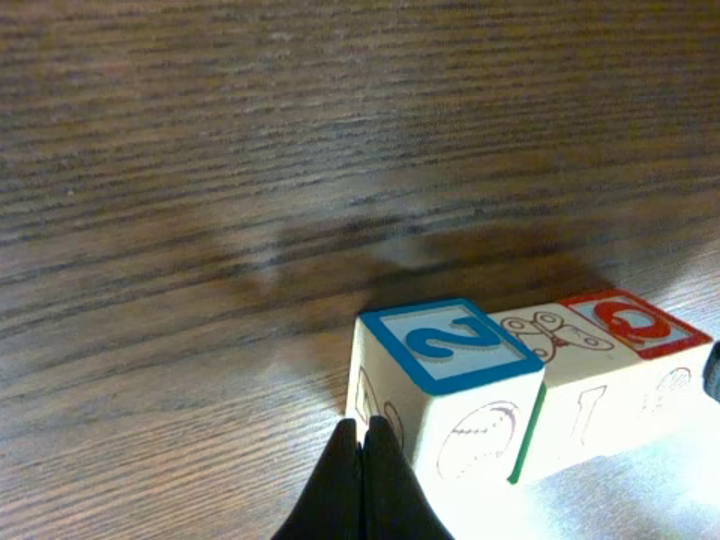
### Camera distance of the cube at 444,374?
It's about 0.092 meters away.

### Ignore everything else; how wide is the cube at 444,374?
I'd put it at 0.041 meters.

